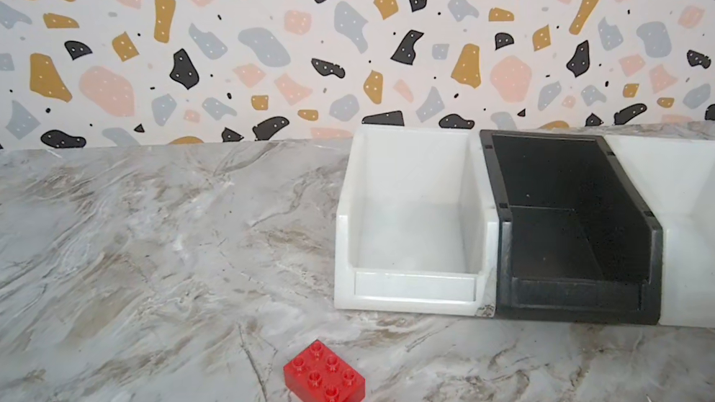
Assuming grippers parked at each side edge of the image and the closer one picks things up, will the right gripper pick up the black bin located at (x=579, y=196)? yes
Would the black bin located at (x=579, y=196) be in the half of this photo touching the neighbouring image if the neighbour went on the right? yes
